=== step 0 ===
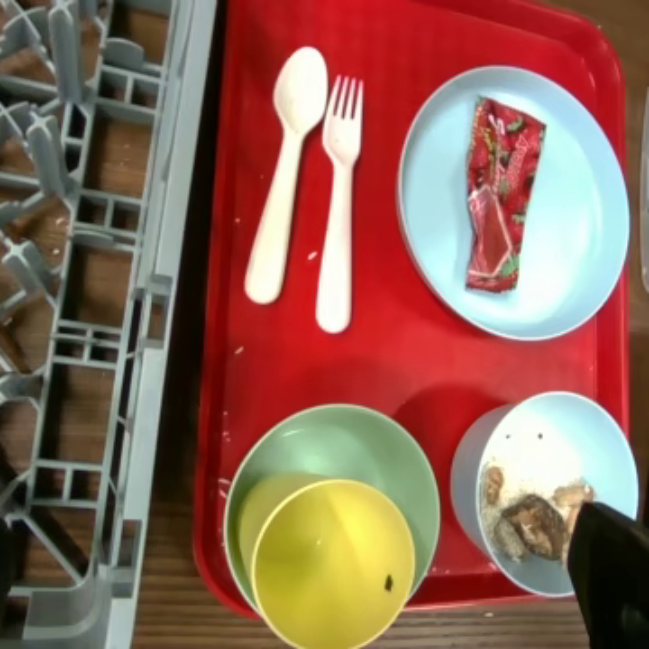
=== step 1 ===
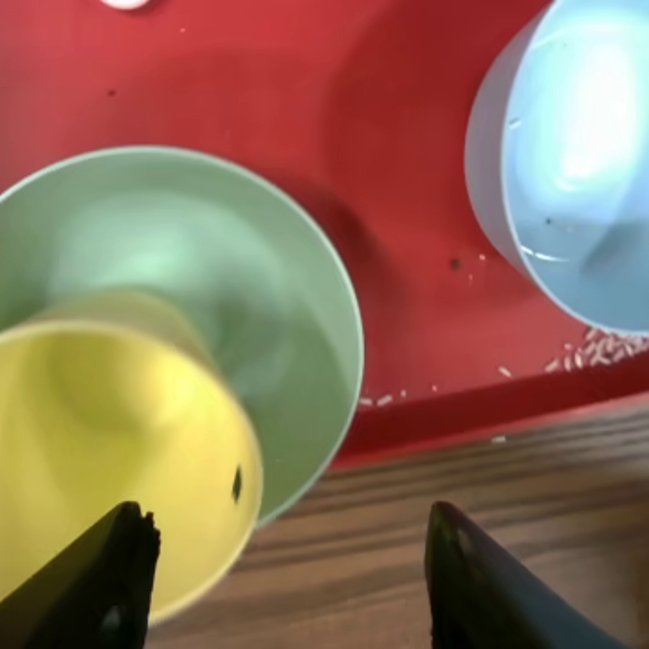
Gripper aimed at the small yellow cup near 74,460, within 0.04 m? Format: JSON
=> {"estimate": false}
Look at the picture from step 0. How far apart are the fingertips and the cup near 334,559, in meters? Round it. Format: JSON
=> {"estimate_m": 0.24}
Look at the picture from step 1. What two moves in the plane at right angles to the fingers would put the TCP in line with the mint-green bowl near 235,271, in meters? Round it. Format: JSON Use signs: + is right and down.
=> {"right_m": -0.02, "down_m": 0.00}
